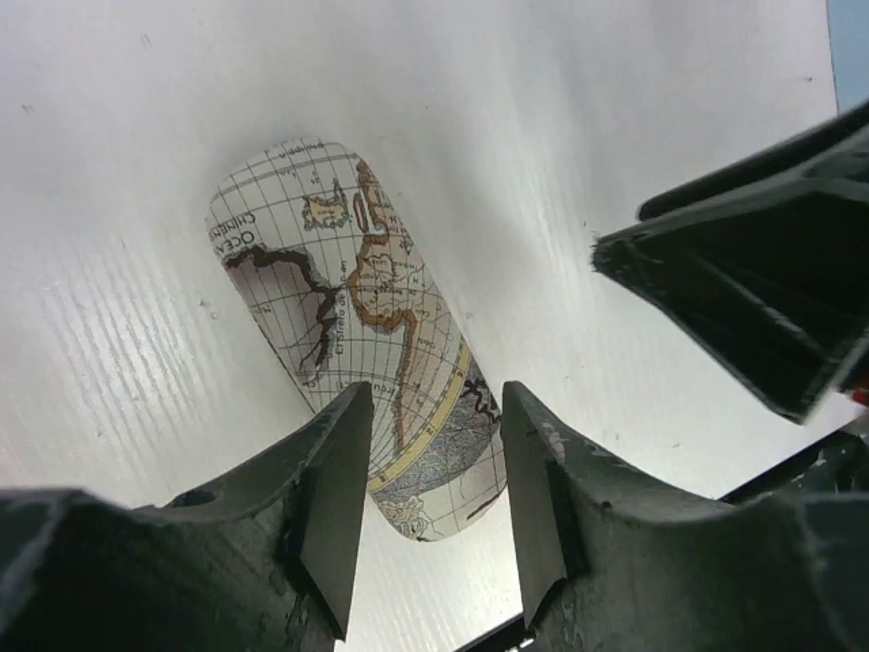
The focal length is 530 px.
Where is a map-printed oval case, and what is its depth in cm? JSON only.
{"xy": [312, 243], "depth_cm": 16.9}
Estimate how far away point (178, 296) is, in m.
0.190
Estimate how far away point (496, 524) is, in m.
0.248
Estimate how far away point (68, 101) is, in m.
0.172
